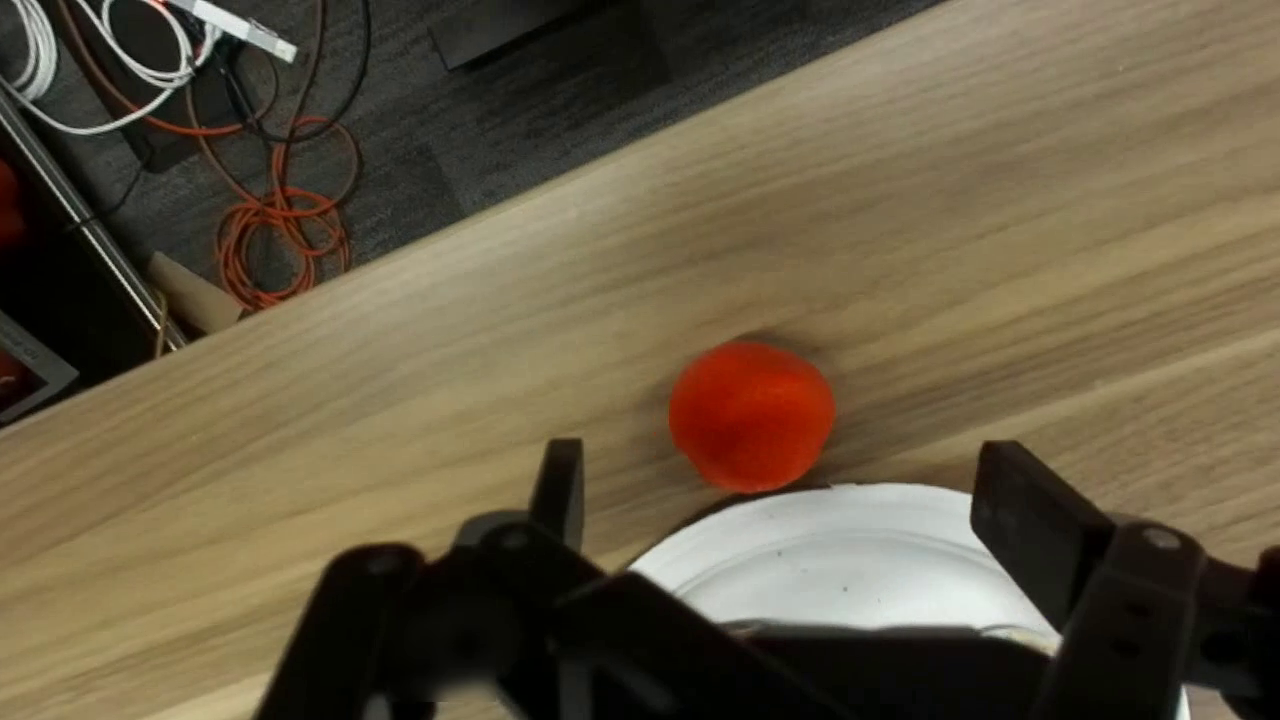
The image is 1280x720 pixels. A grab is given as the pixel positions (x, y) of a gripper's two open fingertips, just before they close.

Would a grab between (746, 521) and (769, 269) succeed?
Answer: Yes

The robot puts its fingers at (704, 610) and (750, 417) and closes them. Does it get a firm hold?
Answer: No

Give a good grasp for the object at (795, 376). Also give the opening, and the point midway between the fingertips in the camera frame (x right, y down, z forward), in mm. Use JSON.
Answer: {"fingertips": [[638, 430], [856, 370]], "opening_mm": 67, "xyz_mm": [31, 11, 221]}

